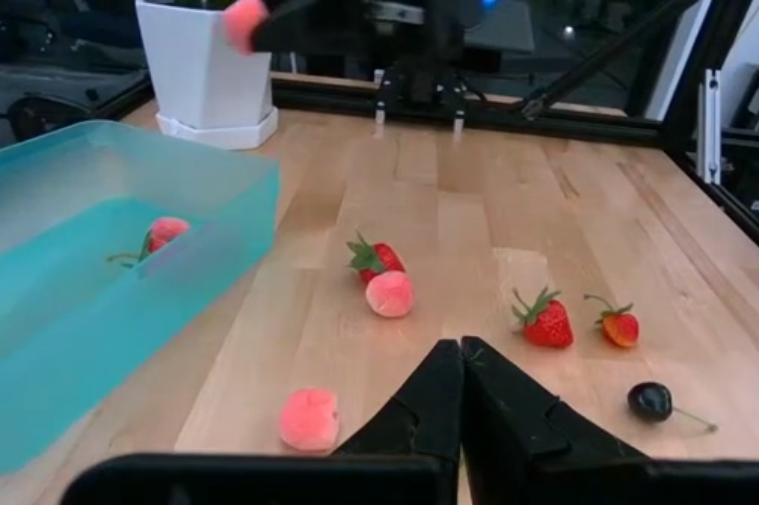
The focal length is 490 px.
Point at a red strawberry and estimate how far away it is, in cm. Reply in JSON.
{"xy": [546, 326], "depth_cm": 32.6}
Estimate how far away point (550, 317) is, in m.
0.33
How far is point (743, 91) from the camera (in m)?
3.12
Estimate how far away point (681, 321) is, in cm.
38.0
